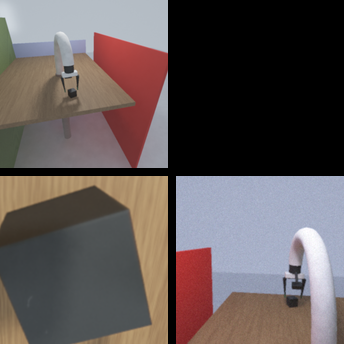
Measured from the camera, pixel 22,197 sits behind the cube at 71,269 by 3 cm.
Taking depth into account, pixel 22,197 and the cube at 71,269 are 5 cm apart.
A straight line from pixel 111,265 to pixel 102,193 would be 3 cm long.
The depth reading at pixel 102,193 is 9 cm.
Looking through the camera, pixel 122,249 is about 8 cm away.
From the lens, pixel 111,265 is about 8 cm away.
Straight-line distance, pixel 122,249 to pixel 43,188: 5 cm.
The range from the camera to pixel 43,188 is 11 cm.
